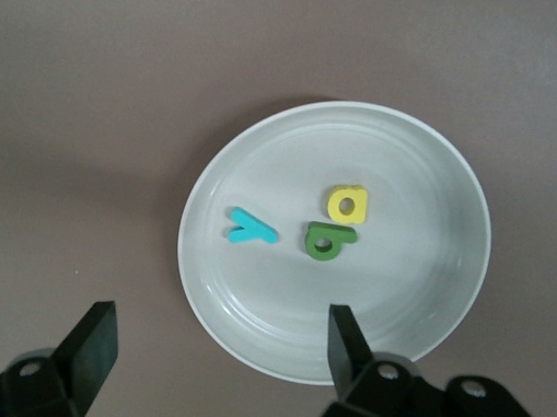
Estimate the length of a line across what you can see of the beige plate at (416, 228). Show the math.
Actual span ≈ 19.7 cm
Opposite edges: (182, 284), (484, 197)
Span in the image = √((484 - 182)² + (284 - 197)²) = 314 px
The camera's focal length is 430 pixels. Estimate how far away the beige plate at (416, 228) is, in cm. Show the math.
Depth = focal length · actual span / span in the image = 430 · 19.7 / 314 = 27.0 cm
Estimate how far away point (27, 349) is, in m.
0.322
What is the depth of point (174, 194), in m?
0.286
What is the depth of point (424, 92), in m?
0.266
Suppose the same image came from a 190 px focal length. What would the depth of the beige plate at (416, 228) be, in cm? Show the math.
Depth = focal length · actual span / span in the image = 190 · 19.7 / 314 = 11.9 cm
